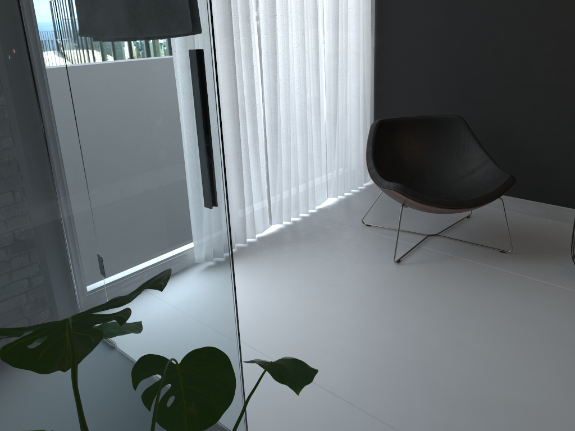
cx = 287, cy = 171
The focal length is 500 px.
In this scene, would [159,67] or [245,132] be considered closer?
[159,67]

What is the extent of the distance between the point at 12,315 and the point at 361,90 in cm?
311

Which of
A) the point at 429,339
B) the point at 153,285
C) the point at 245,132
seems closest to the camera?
the point at 153,285

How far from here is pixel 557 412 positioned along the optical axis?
5.59 ft

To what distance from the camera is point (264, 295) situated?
2.51 meters

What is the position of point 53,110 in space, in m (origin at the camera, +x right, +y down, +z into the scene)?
(-0.47, -0.12, 0.99)

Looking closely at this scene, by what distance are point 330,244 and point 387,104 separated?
1.37 m

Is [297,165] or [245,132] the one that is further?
[297,165]

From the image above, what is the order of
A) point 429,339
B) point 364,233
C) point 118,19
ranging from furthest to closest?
1. point 364,233
2. point 429,339
3. point 118,19

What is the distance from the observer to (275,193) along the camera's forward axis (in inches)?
126

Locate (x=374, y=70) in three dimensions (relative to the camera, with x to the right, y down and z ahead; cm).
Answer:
(68, -78, 386)

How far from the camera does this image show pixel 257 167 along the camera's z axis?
9.98ft

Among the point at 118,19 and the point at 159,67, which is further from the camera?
the point at 159,67

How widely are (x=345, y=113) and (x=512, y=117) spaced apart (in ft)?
3.67

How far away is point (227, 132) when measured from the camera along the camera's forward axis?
2881 millimetres

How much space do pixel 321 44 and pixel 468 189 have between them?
1.34m

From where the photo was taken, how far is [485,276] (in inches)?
102

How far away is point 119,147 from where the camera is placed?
111 centimetres

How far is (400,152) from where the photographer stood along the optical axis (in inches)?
125

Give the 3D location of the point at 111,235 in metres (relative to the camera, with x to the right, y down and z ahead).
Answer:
(-0.40, 0.15, 1.13)

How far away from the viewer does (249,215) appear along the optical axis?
309cm

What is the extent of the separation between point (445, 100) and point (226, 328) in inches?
103

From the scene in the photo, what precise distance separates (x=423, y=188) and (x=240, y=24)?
146cm
